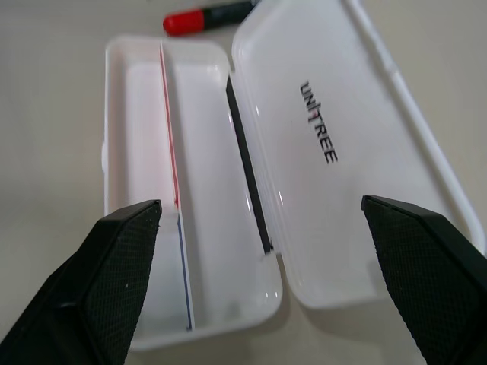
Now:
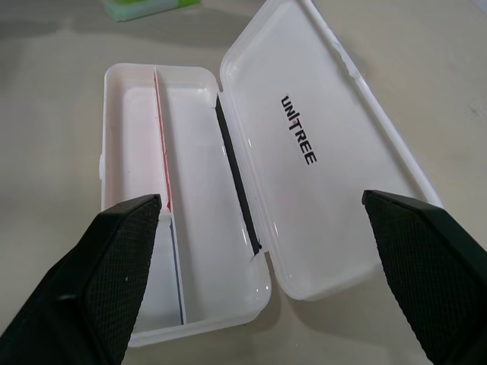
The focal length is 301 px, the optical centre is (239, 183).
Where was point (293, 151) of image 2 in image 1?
[311, 148]
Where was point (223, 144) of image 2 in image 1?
[234, 132]
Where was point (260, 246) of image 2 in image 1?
[272, 247]
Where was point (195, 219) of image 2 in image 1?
[203, 214]
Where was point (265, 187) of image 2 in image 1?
[278, 183]
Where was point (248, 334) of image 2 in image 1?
[257, 337]
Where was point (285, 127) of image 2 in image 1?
[304, 119]
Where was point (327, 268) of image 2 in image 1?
[343, 280]
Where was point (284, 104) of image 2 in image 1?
[303, 92]
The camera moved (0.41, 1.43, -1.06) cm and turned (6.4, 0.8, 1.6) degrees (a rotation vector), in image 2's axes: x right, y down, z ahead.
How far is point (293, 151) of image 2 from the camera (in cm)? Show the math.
Match in image 1: (311, 148)
Lens distortion: small
Without the rotation = (311, 148) rotated by (-6.4, -0.8, -1.6) degrees = (306, 180)
Parallax in y = 180 - 151 = 29 px
Pixels from centre = 180 - 183 = -3 px
Depth = (focal length * move down - pixels from centre * move ahead) / parallax = (301 * 1.43 - (-3) * (-1.06)) / 29 = (430.43 - 3.18) / 29 = 427.25 / 29 = 14.7 cm
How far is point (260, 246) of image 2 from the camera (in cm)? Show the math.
Match in image 1: (272, 247)
Lens distortion: small
Without the rotation = (272, 247) rotated by (-6.4, -0.8, -1.6) degrees = (271, 282)
Parallax in y = 282 - 246 = 36 px
Pixels from centre = 282 - 183 = 99 px
Depth = (focal length * move down - pixels from centre * move ahead) / parallax = (301 * 1.43 - 99 * (-1.06)) / 36 = (430.43 - (-104.94)) / 36 = 535.37 / 36 = 14.9 cm
